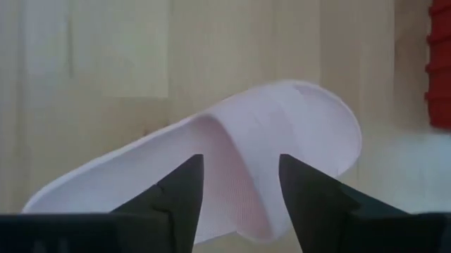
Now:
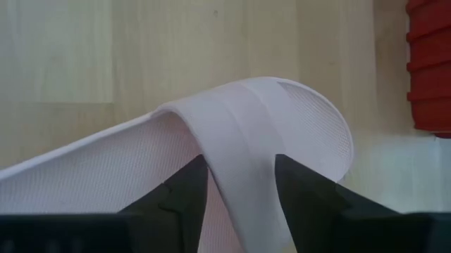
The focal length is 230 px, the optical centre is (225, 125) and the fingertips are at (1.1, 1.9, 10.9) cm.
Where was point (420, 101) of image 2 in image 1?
[437, 100]
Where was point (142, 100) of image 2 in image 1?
[191, 97]
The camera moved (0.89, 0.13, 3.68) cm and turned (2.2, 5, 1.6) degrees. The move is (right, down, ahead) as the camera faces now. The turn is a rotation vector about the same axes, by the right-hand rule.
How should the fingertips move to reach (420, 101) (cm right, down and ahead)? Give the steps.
Match in image 1: (437, 100)
Lens distortion: small
Corrected for the turn = (437, 100) rotated by (-2.2, -5, -1.6) degrees = (401, 105)
Disparity in x = 401 - 420 = -19 px
Pixels from centre = 401 - 225 = 176 px
Depth = (focal length × move right - pixels from centre × move ahead) / disparity = (230 × 0.89 - 176 × 3.68) / (-19) = (204.7 - 647.68) / (-19) = -442.98 / (-19) = 23.3 cm
Right of the camera ≈ 20.0 cm
Down from the camera ≈ -2.4 cm
Offset = (right, down, depth) - fingertips = (20.0, -2.4, 23.3) - (1.1, 1.9, 10.9) = (18.9, -4.3, 12.4) cm
Between the fingers? no
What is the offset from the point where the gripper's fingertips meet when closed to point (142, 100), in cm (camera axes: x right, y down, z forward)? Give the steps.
Match in image 1: (191, 97)
Lens distortion: small
Corrected for the turn = (191, 97) rotated by (-2.2, -5, -1.6) degrees = (170, 107)
Disparity in x = 170 - 142 = 28 px
Pixels from centre = 170 - 225 = -55 px
Depth = (focal length × move right - pixels from centre × move ahead) / disparity = (230 × 0.89 - (-55) × 3.68) / 28 = (204.7 - (-202.4)) / 28 = 407.1 / 28 = 14.5 cm
Right of the camera = (x - centre x) × depth / focal length = (142 - 225) × 14.5 / 230 = -5.2 cm
Down from the camera = (y - centre y) × depth / focal length = (100 - 125) × 14.5 / 230 = -1.6 cm
Offset = (right, down, depth) - fingertips = (-5.2, -1.6, 14.5) - (1.1, 1.9, 10.9) = (-6.3, -3.5, 3.6) cm
Between the fingers? no
